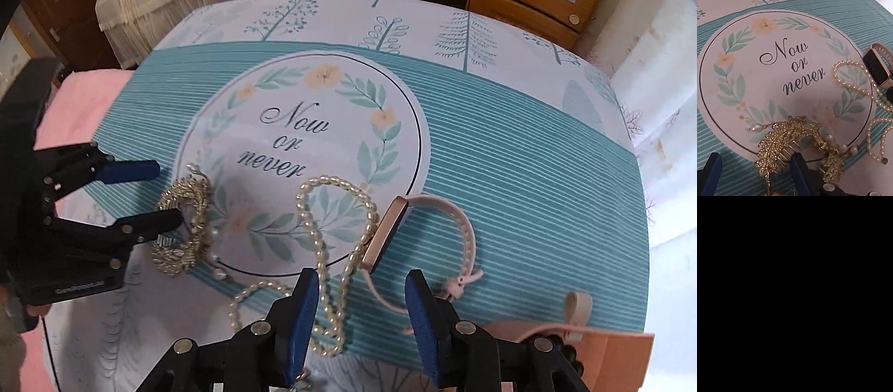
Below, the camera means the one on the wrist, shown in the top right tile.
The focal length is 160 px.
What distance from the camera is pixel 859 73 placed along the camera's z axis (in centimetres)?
18.7

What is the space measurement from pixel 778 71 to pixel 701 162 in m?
0.112

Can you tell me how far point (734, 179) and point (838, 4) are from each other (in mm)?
314

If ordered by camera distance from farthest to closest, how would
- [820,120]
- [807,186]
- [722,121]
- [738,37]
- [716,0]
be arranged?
[716,0], [738,37], [820,120], [722,121], [807,186]

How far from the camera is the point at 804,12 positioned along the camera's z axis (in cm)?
22.3

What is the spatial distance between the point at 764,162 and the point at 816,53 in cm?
13.2

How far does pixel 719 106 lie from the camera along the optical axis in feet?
0.439

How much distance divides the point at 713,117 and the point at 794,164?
8.0 centimetres

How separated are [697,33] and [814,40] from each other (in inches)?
5.85

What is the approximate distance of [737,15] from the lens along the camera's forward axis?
0.637ft

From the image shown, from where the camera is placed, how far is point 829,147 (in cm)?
13.3

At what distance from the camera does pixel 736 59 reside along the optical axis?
0.160 metres

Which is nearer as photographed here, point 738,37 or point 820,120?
point 820,120

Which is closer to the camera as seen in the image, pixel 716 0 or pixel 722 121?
pixel 722 121

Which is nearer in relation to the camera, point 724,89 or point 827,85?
point 724,89

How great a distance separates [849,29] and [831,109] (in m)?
0.144

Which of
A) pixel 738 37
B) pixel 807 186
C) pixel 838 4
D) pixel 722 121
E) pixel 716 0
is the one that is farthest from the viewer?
pixel 838 4

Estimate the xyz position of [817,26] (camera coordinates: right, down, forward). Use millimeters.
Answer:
(36, -99, 211)

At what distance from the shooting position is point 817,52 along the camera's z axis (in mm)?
187

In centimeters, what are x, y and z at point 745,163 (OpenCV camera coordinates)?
(-3.8, 5.2, 11.8)

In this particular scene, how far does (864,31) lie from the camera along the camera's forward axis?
0.772 feet

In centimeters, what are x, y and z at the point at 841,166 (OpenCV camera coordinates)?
(4.2, 5.7, 12.8)

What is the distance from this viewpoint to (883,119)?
16.4 cm
